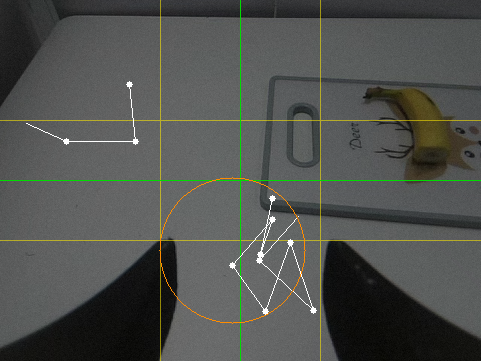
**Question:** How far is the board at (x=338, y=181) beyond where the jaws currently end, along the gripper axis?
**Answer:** It's 28.6 cm.

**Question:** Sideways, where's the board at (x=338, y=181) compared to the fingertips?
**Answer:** Probably 10.4 cm right.

